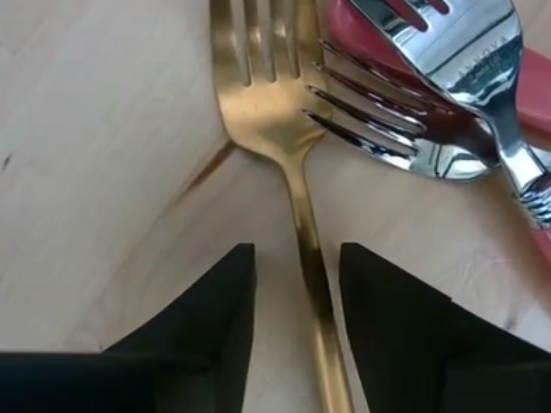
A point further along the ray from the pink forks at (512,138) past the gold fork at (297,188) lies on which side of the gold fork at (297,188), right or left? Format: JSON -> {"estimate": "left"}
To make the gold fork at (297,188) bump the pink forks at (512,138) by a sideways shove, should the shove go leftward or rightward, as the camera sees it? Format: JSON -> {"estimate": "rightward"}
